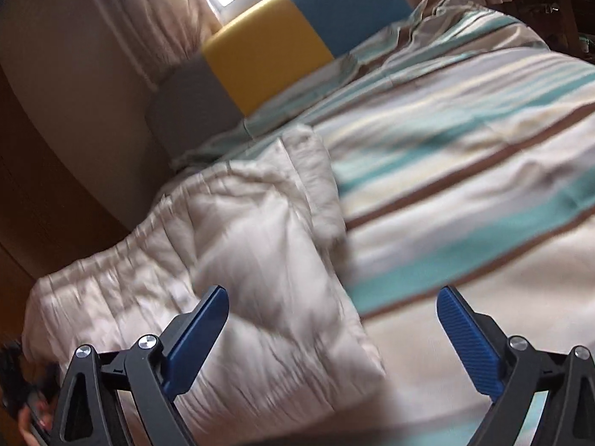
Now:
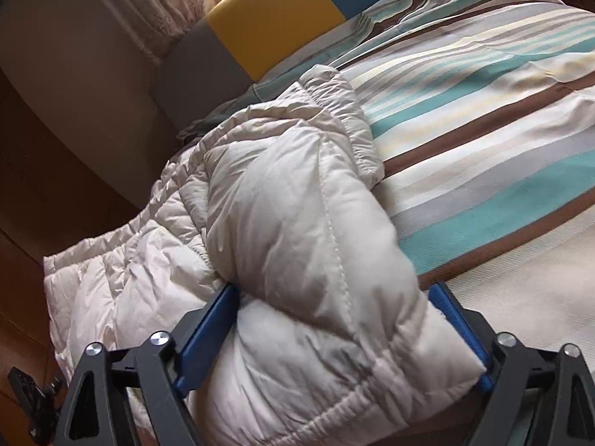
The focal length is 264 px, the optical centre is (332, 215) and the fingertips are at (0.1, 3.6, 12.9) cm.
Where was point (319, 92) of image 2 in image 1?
[295, 155]
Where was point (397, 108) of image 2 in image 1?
[364, 167]
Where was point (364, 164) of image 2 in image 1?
[326, 227]
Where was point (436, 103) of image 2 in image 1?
[398, 164]
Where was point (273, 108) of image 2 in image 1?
[250, 175]
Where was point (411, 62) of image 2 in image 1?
[381, 121]
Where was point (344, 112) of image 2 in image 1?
[316, 175]
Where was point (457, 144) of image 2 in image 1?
[408, 205]
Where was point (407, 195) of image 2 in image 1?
[362, 250]
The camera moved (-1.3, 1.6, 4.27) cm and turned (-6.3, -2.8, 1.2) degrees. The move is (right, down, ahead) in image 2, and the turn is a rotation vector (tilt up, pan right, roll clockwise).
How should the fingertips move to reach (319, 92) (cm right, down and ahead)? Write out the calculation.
Same point in image 1: (295, 155)
Lens distortion: too large to triangulate
Depth ~ 19.8 cm
Right of the camera ~ -1.1 cm
Down from the camera ~ -10.0 cm
From the fingertips = (right, down, depth) - fingertips = (-1.1, -10.0, 19.8) - (0.1, 3.6, 12.9) = (-1.2, -13.6, 6.9) cm
Between the fingers? no
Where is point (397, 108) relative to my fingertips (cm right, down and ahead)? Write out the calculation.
Same point in image 1: (364, 167)
Lens distortion: too large to triangulate
Depth ~ 21.3 cm
Right of the camera ~ 5.6 cm
Down from the camera ~ -9.4 cm
From the fingertips = (right, down, depth) - fingertips = (5.6, -9.4, 21.3) - (0.1, 3.6, 12.9) = (5.5, -13.0, 8.4) cm
Between the fingers? no
